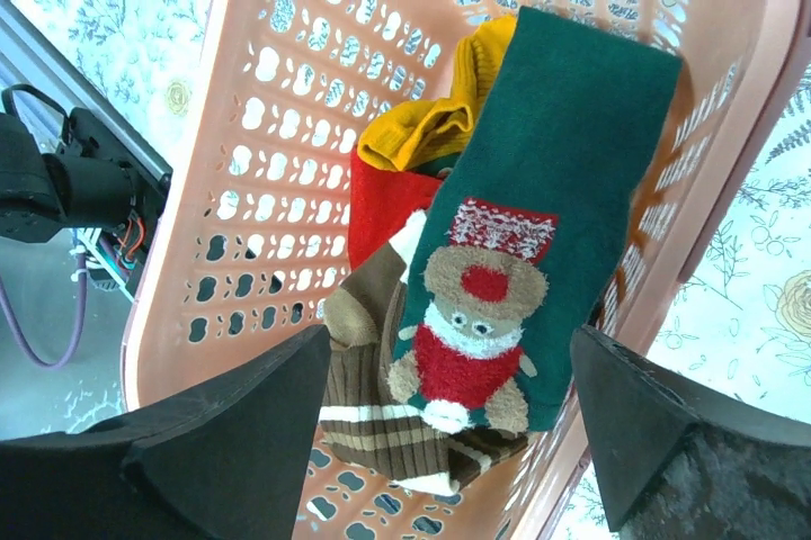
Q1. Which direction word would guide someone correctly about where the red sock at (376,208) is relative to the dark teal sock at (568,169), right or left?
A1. left

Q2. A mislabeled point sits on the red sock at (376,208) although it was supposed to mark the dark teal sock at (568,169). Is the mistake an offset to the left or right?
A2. left

